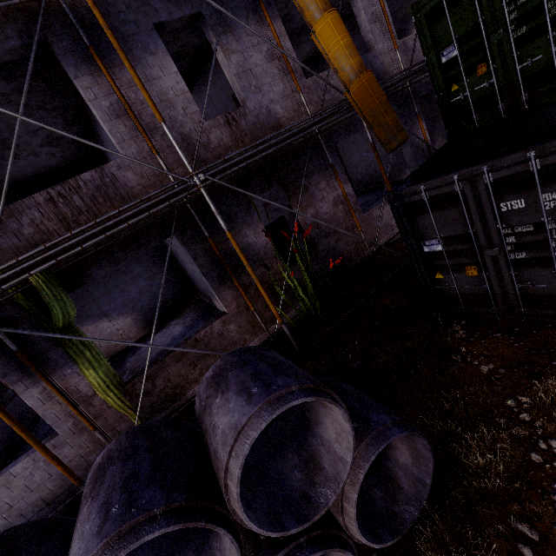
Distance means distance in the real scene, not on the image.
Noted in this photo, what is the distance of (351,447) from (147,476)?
172cm

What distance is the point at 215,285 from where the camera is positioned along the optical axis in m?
6.65

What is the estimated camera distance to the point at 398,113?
870 cm

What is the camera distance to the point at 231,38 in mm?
6457

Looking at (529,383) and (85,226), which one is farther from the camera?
(85,226)

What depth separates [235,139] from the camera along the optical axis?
6.65 m

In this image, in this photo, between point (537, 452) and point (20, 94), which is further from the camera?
point (20, 94)

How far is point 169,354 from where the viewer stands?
628 centimetres

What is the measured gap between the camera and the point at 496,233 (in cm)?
389

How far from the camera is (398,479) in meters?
3.24

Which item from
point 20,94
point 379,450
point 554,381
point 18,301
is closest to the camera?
point 379,450

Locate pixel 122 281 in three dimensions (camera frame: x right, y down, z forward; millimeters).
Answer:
(-7134, 180, 12789)

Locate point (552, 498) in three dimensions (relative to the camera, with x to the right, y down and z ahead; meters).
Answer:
(2.55, 2.05, 2.58)

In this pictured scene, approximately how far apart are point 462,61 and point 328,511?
745 cm

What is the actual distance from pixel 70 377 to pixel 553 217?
26.9ft

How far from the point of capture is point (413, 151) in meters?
9.38

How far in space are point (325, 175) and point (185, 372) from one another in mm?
6326

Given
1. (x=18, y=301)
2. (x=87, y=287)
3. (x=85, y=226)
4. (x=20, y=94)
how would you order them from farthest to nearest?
(x=87, y=287)
(x=20, y=94)
(x=18, y=301)
(x=85, y=226)

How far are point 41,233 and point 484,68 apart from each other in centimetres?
862

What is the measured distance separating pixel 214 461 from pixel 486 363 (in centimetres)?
383

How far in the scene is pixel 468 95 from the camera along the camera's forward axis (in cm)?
538

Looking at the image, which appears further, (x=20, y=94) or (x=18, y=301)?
(x=20, y=94)

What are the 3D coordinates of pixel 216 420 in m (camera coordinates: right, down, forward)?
(-0.53, 1.25, 2.43)
